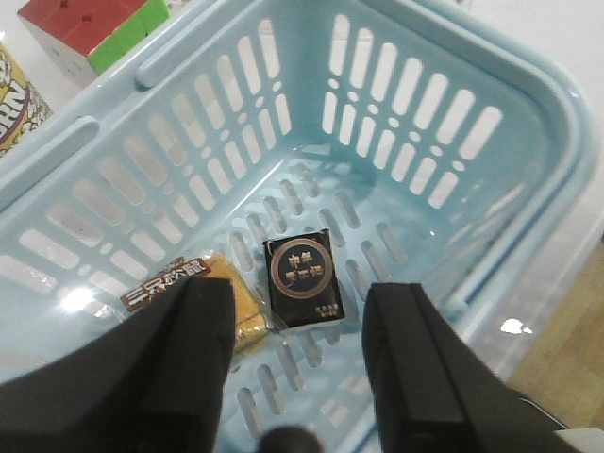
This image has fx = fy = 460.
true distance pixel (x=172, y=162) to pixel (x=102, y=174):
5 cm.
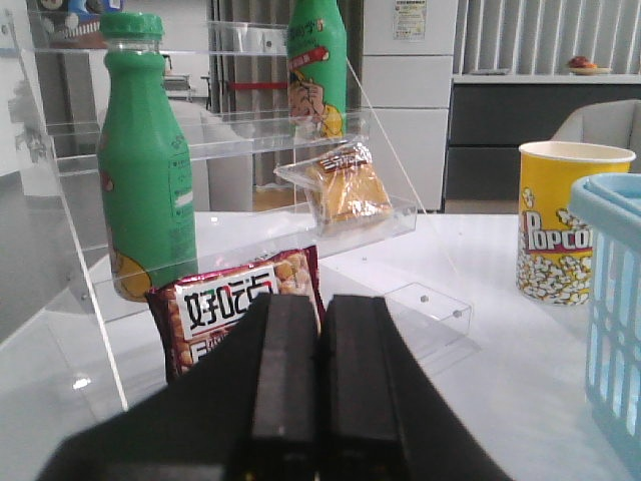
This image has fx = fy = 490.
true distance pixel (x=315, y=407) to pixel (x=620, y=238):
29 cm.
